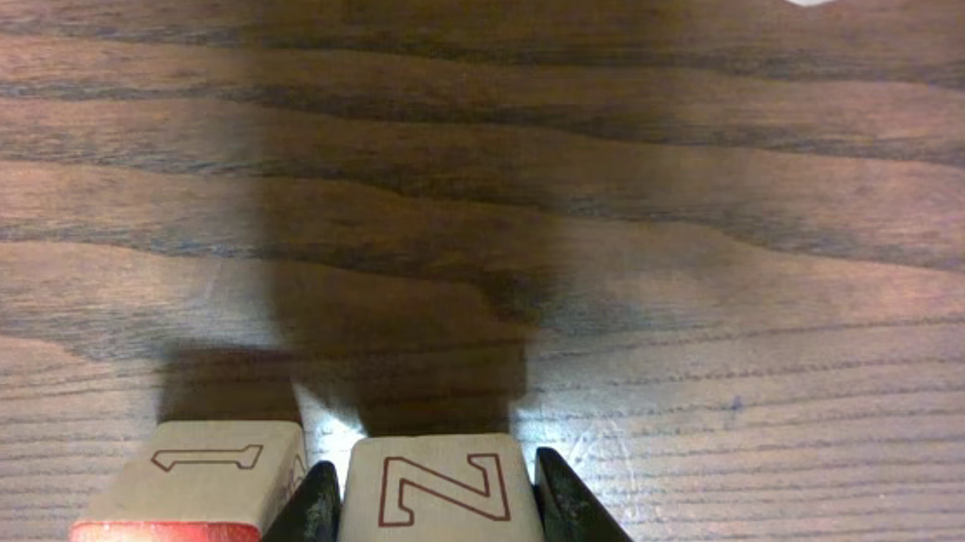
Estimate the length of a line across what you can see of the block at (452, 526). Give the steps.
Real span ≈ 2.9 cm
Edge pixels: (341, 526), (540, 526)
Apparent span = 540 - 341 = 199 px
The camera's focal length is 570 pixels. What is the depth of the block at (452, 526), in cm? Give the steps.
Depth = focal length × real span / apparent span = 570 × 2.9 / 199 = 8.3 cm
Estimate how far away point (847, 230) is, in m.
0.099
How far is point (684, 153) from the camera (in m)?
0.095
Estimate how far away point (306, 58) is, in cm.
9.2
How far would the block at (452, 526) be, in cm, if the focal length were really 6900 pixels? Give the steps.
Depth = focal length × real span / apparent span = 6900 × 2.9 / 199 = 100.6 cm
